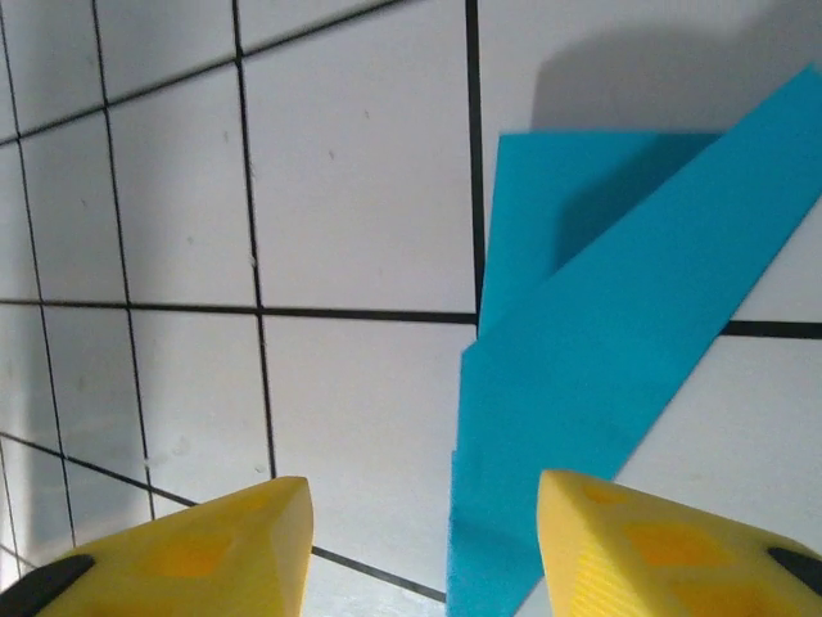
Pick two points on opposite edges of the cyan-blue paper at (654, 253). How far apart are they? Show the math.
True size: about 14.2 cm
Endpoints: (451, 533), (768, 99)
Size in pixels = sqrt((768 - 451)^2 + (533 - 99)^2) = 537 px
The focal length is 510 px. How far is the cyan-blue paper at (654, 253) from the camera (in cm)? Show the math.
Distance from the camera = focal length * true size / size in pixels = 510 * 14.2 / 537 = 13.5 cm
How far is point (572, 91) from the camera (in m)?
0.134
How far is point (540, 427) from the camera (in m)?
0.145
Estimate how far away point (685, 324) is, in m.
0.125
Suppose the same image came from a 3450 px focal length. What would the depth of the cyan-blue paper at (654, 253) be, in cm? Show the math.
Distance from the camera = focal length * true size / size in pixels = 3450 * 14.2 / 537 = 91.2 cm
